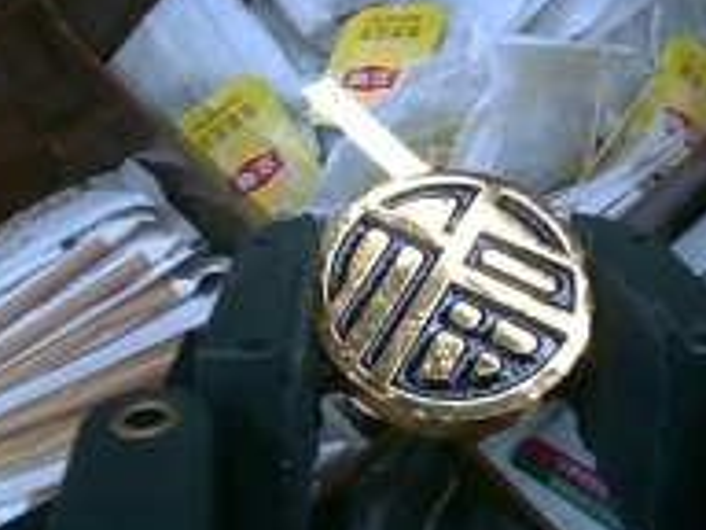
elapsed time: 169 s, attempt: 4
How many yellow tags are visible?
Three yellow tags.
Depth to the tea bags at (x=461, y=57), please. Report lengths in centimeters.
15.7 cm
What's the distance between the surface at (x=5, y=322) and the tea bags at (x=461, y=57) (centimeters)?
10.4 cm
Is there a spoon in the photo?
No, there is no spoon in view.
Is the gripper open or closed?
The gripper is partly open, with its jaws on either side of a round object.
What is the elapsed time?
169 s
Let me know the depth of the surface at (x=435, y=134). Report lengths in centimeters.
15.4 cm
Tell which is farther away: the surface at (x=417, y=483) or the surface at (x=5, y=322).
The surface at (x=5, y=322)
